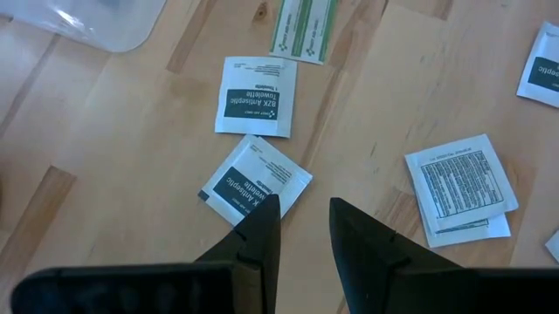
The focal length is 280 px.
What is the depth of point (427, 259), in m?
0.062
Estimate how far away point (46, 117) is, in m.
0.203
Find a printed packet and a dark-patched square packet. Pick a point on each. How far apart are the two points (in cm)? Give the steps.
Printed packet: pixel (458, 184), depth ~ 18.0 cm
Dark-patched square packet: pixel (254, 178), depth ~ 18.8 cm
Difference across the image ~ 13.2 cm
Depth difference = 18.8 - 18.0 = 0.8 cm
Distance = sqrt(difference across the image**2 + depth difference**2) = sqrt(13.2**2 + 0.8**2) = 13.2 cm
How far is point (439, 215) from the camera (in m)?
0.178
